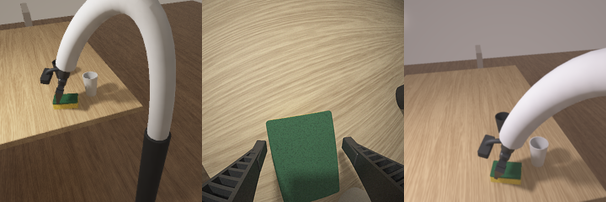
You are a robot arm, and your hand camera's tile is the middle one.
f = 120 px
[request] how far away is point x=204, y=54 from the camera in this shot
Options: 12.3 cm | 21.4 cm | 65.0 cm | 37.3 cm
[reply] 12.3 cm
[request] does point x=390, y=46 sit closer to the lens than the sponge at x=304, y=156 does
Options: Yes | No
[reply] No
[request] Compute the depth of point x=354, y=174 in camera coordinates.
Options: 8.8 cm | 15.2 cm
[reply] 15.2 cm
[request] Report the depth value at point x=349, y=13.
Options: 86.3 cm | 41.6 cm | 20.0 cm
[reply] 20.0 cm
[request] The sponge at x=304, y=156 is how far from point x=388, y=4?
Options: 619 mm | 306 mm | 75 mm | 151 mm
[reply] 619 mm
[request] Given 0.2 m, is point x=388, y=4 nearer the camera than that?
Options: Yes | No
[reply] No
